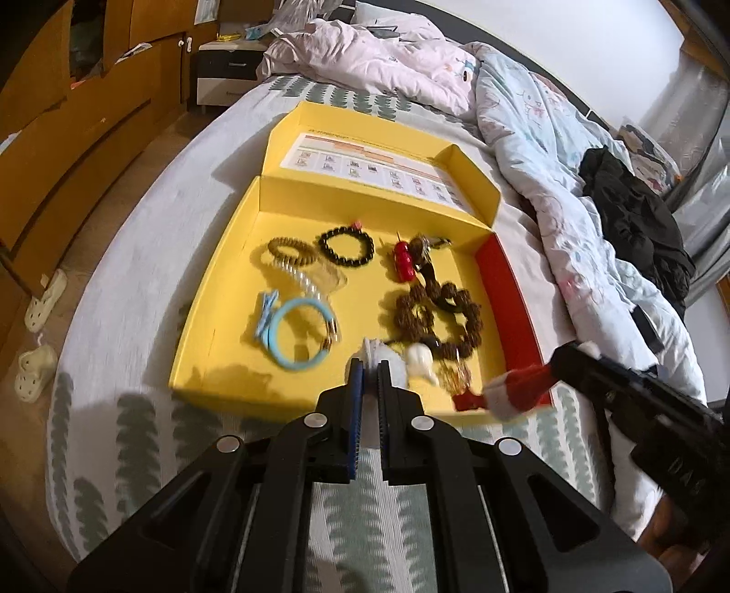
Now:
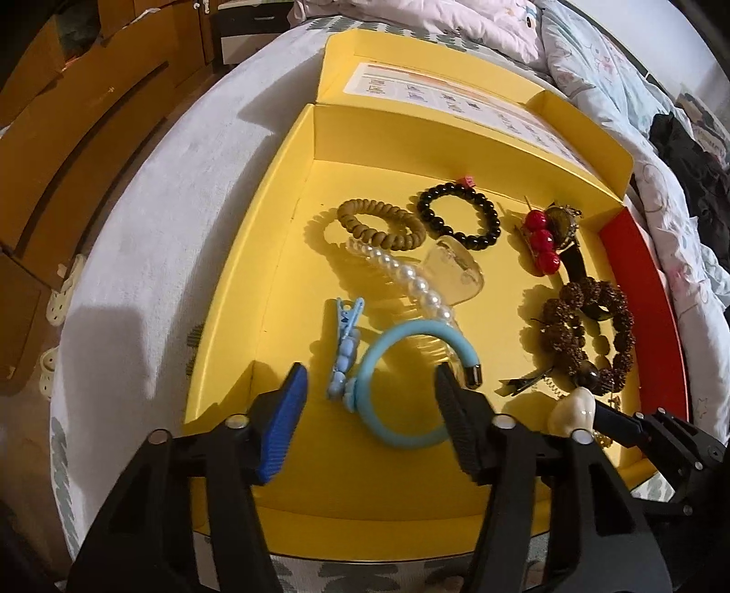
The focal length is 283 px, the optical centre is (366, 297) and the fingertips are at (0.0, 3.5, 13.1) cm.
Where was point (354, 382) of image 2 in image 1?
[267, 331]
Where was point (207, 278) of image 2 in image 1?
[193, 279]
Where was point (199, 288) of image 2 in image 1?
[188, 284]
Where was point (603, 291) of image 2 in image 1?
[444, 290]
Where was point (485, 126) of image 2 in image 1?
[372, 186]
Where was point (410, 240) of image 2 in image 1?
[310, 260]
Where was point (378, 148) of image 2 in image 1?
[299, 204]
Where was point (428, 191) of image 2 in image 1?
[327, 233]
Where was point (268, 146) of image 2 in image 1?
[231, 202]
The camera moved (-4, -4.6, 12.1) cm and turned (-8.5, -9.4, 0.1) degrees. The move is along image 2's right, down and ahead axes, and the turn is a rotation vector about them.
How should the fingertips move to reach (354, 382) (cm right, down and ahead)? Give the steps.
Same point in image 1: (267, 331)
Lens distortion: small
With the camera's turn undone = (267, 331) rotated by (8.5, 9.4, -0.1) degrees = (317, 288)
Shift in y = 288 − 382 = -94 px
Pixels from centre = 288 − 297 = -9 px
Depth = (focal length × move down − pixels from centre × move ahead) ÷ shift = (283 × (-4.6) − (-9) × 12.1) ÷ (-94) = (-1301.8 − (-108.9)) ÷ (-94) = -1192.9 ÷ (-94) = 12.7 cm
Right of the camera = (x − centre x) × depth ÷ focal length = (354 − 366) × 12.7 ÷ 283 = -0.5 cm
Down from the camera = (y − centre y) × depth ÷ focal length = (382 − 297) × 12.7 ÷ 283 = 3.8 cm
From the fingertips = (right, down, depth) − fingertips = (-0.5, 3.8, 12.7) − (0.0, 3.5, 13.1) = (-0.5, 0.3, -0.4) cm
Between the fingers? yes
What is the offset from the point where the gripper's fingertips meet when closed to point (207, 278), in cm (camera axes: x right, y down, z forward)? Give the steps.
Same point in image 1: (193, 279)
Lens distortion: too large to triangulate
Depth by eye ≈ 14.8 cm
Right of the camera ≈ -9.4 cm
Down from the camera ≈ -1.1 cm
From the fingertips = (right, down, depth) − fingertips = (-9.4, -1.1, 14.8) − (0.0, 3.5, 13.1) = (-9.4, -4.6, 1.7) cm
Between the fingers? no
